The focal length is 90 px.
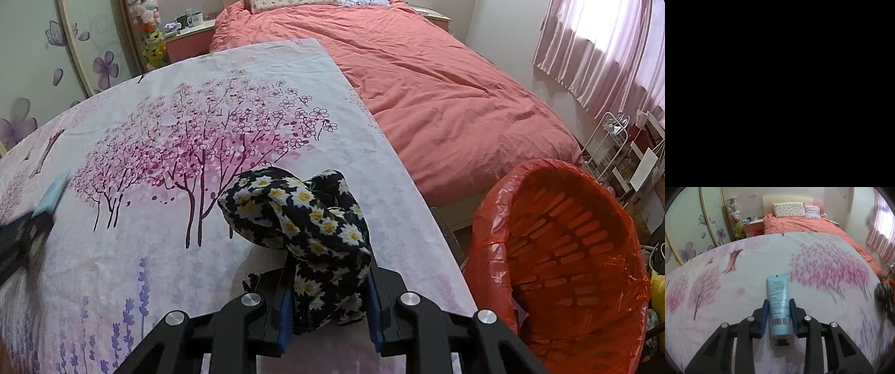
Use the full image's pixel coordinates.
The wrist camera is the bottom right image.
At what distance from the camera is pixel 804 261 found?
0.183 m

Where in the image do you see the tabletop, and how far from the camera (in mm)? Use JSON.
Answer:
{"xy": [722, 302], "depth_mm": 128}

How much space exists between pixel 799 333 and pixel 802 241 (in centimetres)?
25.0

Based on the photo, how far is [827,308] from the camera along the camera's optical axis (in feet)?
0.382

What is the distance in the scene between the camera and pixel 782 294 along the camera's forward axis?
12.0 centimetres

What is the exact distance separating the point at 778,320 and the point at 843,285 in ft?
0.454

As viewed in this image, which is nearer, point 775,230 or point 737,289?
point 737,289

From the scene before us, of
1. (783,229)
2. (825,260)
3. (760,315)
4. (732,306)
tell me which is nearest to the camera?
(760,315)

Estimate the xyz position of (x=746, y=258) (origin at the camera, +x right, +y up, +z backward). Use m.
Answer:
(-0.081, 0.055, -0.200)

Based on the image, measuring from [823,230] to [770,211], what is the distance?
3.922 ft

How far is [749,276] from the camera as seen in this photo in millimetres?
163

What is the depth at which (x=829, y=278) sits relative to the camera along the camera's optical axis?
0.152 m

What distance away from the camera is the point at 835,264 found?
178 mm

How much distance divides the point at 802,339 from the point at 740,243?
30.4cm

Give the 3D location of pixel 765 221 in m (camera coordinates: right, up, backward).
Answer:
(-0.254, 1.052, -1.289)

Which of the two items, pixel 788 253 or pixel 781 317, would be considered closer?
pixel 781 317

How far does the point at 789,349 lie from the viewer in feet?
0.280

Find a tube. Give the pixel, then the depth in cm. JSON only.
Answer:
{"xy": [779, 306], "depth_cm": 10.6}

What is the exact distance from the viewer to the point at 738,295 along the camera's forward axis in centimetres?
13.6
